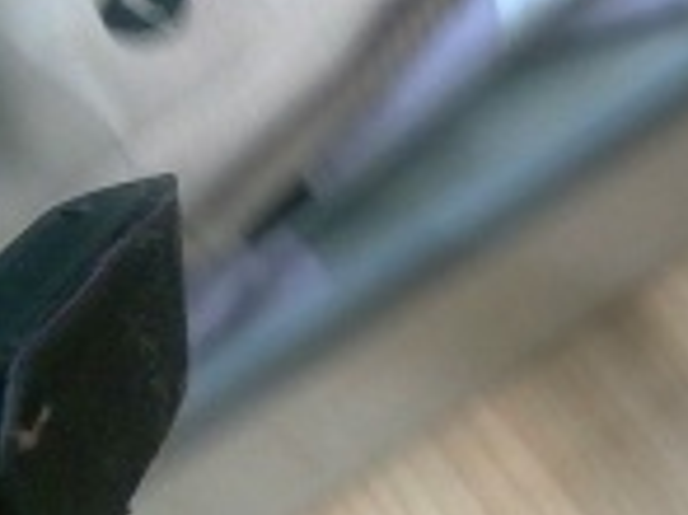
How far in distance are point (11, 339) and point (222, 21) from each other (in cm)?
11.4

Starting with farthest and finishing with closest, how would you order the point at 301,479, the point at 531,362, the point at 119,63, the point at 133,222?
1. the point at 531,362
2. the point at 301,479
3. the point at 119,63
4. the point at 133,222

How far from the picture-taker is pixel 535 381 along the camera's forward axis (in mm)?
227

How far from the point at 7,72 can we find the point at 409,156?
0.247ft

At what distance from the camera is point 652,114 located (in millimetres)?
153

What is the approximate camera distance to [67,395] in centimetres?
7.4

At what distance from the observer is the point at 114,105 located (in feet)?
0.564

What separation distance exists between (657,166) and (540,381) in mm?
70

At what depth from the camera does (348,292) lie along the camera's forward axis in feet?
0.494

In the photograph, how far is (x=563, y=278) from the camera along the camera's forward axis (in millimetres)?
196

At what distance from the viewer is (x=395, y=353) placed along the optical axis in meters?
0.181

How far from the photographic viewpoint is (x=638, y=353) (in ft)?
0.731

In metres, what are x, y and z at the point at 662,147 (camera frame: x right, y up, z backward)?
(0.054, 0.019, -0.167)

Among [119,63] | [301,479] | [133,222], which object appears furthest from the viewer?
[301,479]

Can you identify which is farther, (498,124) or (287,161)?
(498,124)

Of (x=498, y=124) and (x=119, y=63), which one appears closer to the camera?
(x=119, y=63)

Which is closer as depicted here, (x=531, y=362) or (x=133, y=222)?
(x=133, y=222)

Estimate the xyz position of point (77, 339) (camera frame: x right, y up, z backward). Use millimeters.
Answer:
(-19, -6, -75)

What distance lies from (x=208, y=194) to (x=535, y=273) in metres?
0.060

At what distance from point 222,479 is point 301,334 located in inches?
1.83

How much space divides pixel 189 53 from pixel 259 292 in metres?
0.051

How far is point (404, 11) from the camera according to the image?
17.8 centimetres

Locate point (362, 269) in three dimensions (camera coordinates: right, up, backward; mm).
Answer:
(3, -2, -151)
